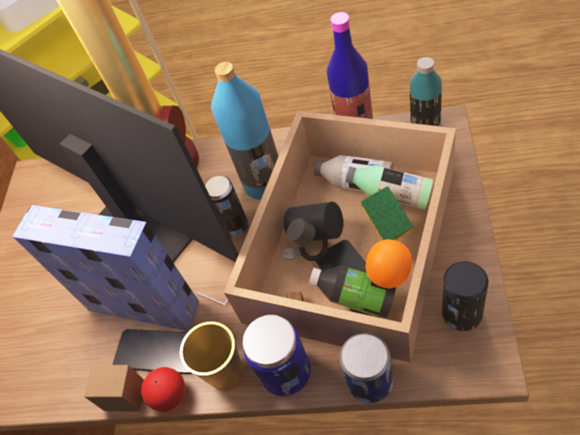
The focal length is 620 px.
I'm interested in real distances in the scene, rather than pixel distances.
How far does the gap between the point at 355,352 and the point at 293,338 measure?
0.094 meters

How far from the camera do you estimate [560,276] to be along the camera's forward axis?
179.9cm

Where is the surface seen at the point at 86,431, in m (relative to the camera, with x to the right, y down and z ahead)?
(-0.532, 0.559, 1.626)

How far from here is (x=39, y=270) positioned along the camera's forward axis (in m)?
1.248

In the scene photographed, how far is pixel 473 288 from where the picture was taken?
0.926m

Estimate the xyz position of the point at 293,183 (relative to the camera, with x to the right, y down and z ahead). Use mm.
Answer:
(8, -66, 1208)

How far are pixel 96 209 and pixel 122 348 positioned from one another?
340 millimetres

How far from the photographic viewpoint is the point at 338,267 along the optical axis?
102.9 cm

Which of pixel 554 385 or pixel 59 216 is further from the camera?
pixel 554 385

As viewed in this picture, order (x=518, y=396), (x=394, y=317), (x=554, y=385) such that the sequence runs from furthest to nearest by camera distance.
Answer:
(x=554, y=385) > (x=394, y=317) > (x=518, y=396)

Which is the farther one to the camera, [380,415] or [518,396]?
[380,415]

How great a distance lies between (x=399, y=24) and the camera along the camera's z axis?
252.5 centimetres

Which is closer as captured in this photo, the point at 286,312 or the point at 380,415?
the point at 286,312

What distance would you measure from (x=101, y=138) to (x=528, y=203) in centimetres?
143.7

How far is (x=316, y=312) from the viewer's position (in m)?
0.954

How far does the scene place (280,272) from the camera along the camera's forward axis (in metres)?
1.141

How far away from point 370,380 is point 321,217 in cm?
30.8

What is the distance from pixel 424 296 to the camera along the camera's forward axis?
105.2 centimetres

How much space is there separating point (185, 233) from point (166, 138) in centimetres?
32.1

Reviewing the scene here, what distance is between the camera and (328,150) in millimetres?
1250

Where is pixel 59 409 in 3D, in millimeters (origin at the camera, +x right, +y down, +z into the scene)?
(-397, 332, 1071)

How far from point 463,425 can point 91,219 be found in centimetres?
114.6

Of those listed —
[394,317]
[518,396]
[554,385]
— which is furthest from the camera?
[554,385]
